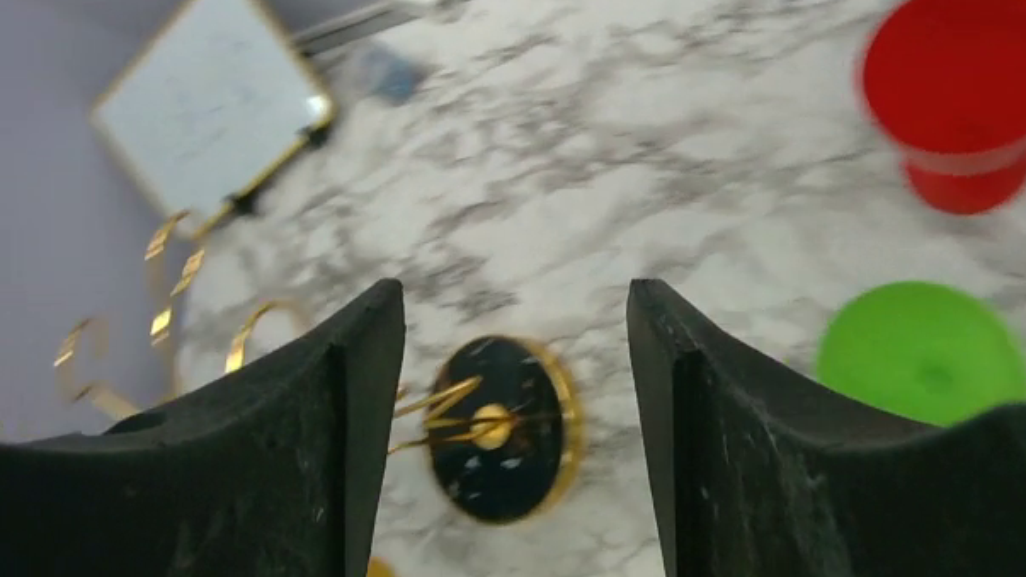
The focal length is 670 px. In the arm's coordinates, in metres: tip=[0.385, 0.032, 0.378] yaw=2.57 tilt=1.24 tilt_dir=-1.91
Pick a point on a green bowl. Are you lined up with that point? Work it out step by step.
Green bowl: at (916, 351)
Where the gripper would land if it went straight down: (833, 361)
Offset right in the picture ~ 0.062 m
Offset up in the picture ~ -0.005 m
Picture right, in the arm's axes = (cos(yaw), sin(yaw)) = (cos(2.57), sin(2.57)) = (-0.841, 0.541)
Picture up, in the arm's axes = (-sin(yaw), cos(yaw)) = (-0.541, -0.841)
Move = offset right * picture right + offset up * picture up = 0.062 * (-0.841, 0.541) + (-0.005) * (-0.541, -0.841) = (-0.049, 0.038) m
New position = tip + move = (0.385, 0.032) + (-0.049, 0.038) = (0.336, 0.070) m
Length of the move = sqrt((-0.049)**2 + 0.038**2) = 0.062 m
Lined up (within 0.02 m)? 0.062 >= 0.02, so no
